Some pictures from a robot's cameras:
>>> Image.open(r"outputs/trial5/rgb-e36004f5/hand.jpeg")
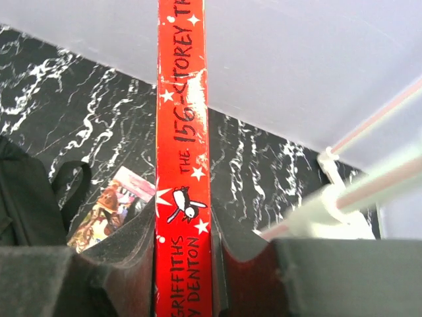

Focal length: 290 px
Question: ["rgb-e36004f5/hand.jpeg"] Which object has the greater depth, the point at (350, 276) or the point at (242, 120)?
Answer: The point at (242, 120)

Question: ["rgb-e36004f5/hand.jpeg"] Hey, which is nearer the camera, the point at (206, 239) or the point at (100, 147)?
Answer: The point at (206, 239)

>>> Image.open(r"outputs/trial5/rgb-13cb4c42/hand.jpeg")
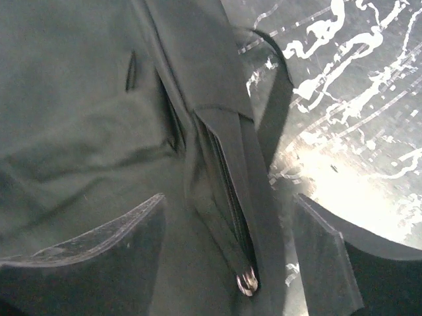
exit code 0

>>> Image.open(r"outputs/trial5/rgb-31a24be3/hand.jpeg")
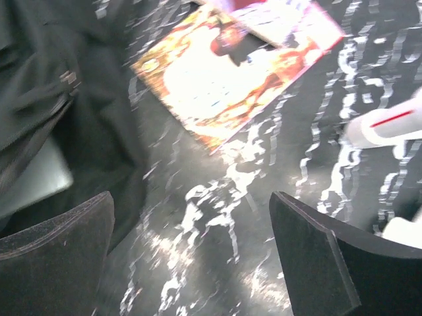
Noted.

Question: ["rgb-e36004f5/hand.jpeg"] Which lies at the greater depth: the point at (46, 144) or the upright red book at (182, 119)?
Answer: The point at (46, 144)

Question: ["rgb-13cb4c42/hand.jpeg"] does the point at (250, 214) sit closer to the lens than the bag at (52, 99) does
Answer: Yes

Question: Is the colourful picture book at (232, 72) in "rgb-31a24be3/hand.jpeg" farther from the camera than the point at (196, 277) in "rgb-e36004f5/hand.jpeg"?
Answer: Yes

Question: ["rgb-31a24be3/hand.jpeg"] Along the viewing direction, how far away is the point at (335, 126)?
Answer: 31.9 centimeters

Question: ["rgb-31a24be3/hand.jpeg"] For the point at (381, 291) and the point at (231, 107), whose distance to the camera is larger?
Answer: The point at (231, 107)

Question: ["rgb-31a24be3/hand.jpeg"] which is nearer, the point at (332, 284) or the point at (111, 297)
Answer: The point at (332, 284)

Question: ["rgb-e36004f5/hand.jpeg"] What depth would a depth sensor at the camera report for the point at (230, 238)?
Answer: 8.5 centimeters

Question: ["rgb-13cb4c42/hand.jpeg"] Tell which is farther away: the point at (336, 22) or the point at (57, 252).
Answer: The point at (336, 22)

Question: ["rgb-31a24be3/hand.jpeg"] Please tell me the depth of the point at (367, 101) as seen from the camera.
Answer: 32.2 centimeters

